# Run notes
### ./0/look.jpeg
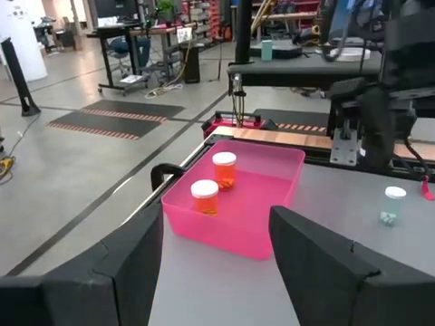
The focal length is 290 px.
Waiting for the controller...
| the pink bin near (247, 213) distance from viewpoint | 1.7 feet |
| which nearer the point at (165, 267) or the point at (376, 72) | the point at (165, 267) |
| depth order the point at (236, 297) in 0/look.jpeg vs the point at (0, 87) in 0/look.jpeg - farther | the point at (0, 87) in 0/look.jpeg |
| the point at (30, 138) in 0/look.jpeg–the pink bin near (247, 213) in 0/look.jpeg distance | 10.4 feet |
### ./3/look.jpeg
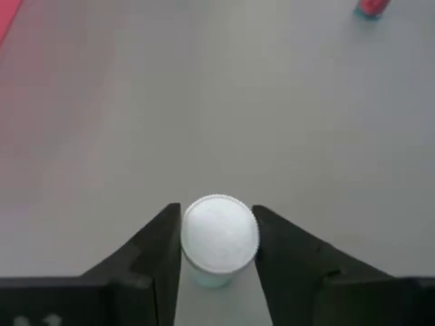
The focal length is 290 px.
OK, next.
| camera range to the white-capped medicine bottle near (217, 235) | 0.3 feet |
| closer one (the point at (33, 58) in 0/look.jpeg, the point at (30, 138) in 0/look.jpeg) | the point at (30, 138) in 0/look.jpeg |
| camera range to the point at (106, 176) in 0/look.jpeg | 7.4 feet |
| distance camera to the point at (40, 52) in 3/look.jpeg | 0.7 feet |
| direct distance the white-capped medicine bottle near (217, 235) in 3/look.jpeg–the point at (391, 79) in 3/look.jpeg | 0.6 feet |
